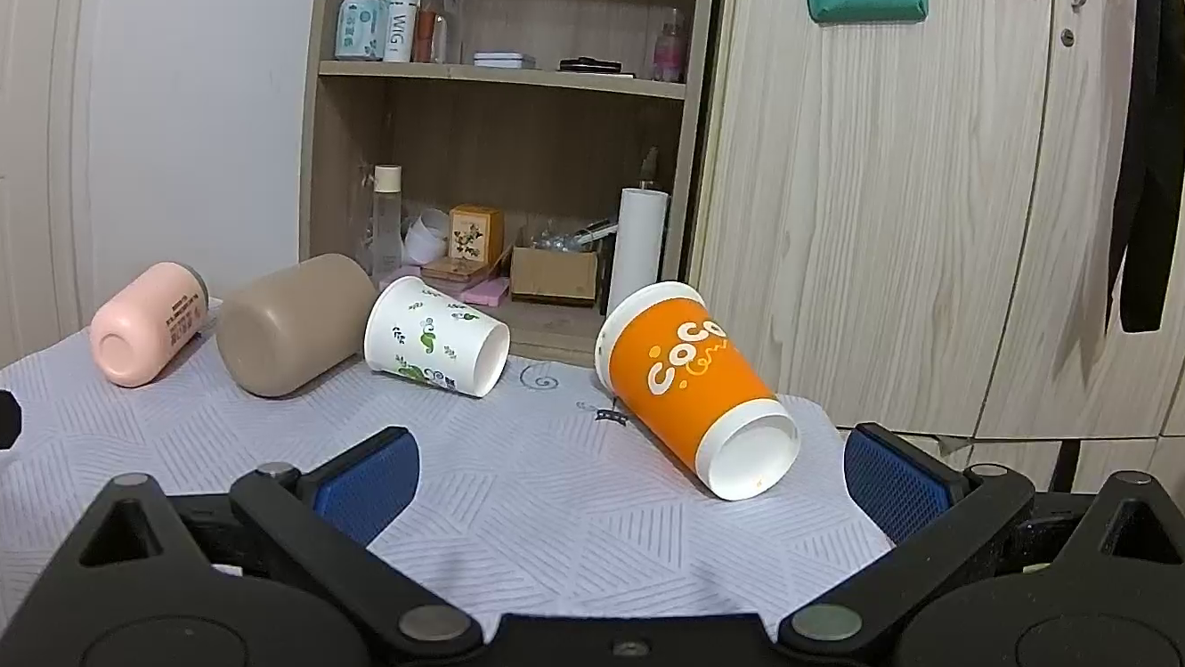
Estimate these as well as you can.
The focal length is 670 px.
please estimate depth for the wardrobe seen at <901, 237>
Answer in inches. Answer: about 27.2 inches
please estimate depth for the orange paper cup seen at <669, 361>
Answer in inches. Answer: about 15.1 inches
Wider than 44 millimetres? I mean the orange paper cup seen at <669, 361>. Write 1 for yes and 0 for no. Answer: 1
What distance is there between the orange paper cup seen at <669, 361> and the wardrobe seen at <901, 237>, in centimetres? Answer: about 42.5 centimetres
